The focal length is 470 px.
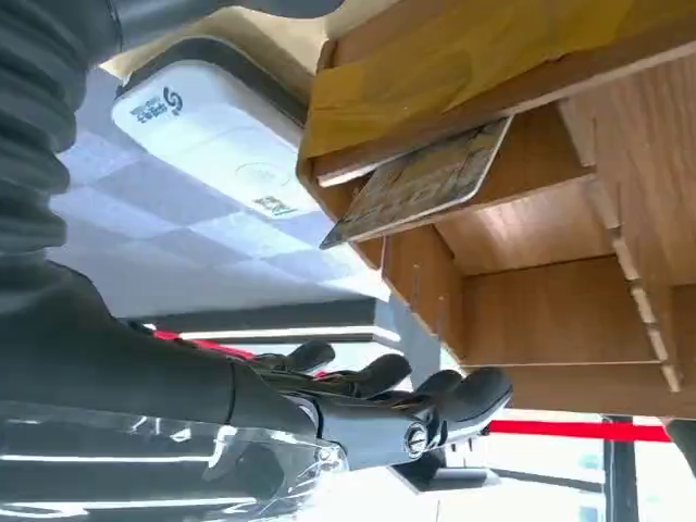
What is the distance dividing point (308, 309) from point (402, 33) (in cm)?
347.1

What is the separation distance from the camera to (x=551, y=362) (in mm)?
216

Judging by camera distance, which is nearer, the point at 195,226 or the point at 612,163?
the point at 612,163

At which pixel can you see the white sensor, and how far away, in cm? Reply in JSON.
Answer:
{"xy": [218, 128], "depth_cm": 23.3}

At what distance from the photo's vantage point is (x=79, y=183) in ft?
7.083

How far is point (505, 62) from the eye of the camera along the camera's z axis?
0.136 m

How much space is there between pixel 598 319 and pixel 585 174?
0.101 m

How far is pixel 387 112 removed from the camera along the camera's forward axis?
16.7 centimetres

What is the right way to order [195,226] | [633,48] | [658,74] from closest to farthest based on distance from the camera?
[633,48] → [658,74] → [195,226]

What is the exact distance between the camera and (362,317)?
3.381 metres

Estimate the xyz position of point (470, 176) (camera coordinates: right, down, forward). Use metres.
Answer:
(0.030, -0.021, 0.115)

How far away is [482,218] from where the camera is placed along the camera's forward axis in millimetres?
229

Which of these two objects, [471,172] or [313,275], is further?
[313,275]

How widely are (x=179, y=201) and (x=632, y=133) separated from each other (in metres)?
2.242

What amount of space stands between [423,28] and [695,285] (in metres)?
0.171

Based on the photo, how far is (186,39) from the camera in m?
0.212

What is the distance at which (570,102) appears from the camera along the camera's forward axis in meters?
0.124

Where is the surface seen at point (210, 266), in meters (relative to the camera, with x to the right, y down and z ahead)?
(-0.870, 0.039, 3.074)
